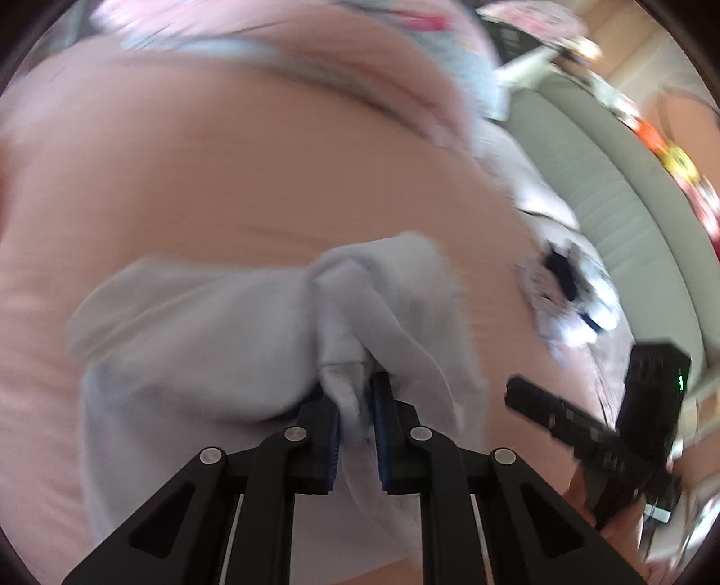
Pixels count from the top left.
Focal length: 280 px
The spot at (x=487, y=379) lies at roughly 257 mm from the camera.
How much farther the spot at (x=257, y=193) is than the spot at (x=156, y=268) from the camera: 75 mm.
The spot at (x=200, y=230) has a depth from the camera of 182 mm.
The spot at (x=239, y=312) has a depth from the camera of 152 mm.
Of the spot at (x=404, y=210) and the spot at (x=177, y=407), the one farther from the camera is the spot at (x=404, y=210).
